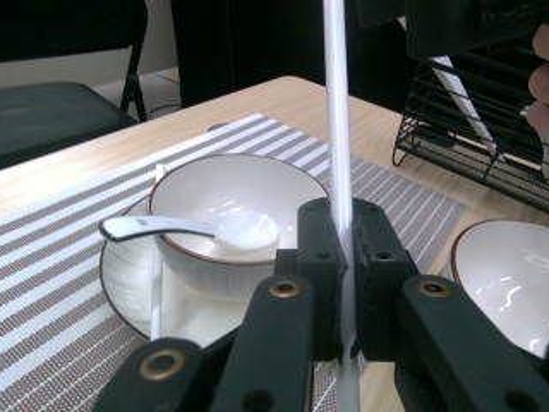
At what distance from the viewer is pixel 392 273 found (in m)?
0.07

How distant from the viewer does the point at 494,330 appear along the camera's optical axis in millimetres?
57

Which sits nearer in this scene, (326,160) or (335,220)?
(335,220)

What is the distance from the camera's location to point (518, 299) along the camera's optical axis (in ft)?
0.72

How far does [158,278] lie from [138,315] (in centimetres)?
3.5

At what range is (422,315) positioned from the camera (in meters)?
0.06

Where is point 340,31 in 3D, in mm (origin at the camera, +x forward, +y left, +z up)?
(101, -18, 48)

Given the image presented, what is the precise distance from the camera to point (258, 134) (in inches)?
18.66

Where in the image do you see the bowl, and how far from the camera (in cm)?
(234, 206), 28.7 cm

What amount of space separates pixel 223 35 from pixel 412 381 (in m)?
1.54

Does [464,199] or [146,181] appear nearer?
[146,181]

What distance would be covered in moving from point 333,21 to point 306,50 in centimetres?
128.2

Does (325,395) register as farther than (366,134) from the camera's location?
No

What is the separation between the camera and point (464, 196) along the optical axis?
1.334 ft

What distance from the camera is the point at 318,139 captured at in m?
0.48

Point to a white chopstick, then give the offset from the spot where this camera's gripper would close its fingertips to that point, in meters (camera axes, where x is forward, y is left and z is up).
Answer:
[337,129], offset (-0.016, 0.002, 0.027)

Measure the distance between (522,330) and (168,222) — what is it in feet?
0.72

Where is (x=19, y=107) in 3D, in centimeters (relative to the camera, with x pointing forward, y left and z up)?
(95.0, 61.9, 24.1)

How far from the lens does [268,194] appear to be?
287mm
